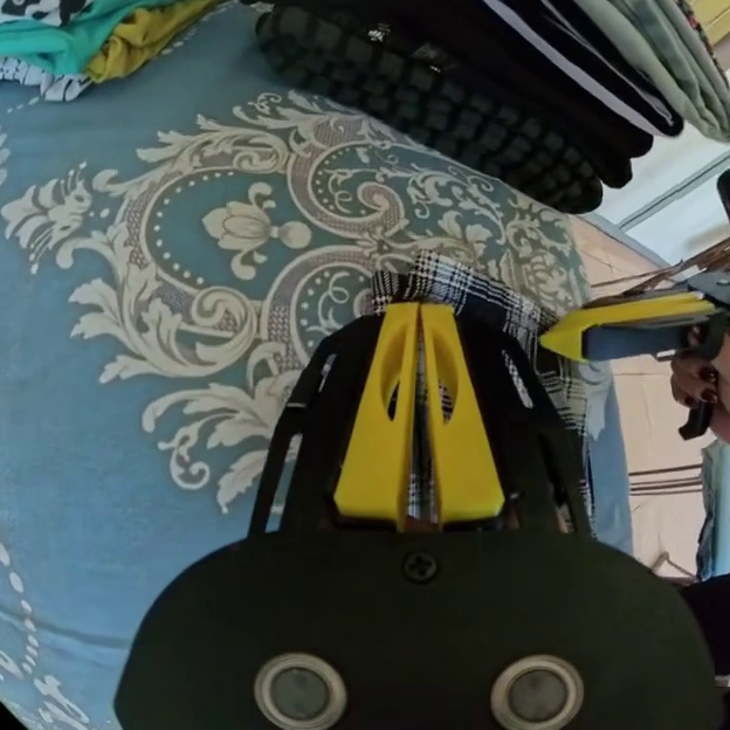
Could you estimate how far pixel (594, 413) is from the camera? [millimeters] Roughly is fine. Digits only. 203
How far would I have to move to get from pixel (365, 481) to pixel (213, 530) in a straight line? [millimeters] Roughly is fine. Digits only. 86
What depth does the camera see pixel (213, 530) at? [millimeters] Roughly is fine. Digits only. 117
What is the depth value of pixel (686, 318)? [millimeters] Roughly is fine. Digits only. 113
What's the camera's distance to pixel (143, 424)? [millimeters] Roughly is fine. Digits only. 117
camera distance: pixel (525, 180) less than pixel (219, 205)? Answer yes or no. No.
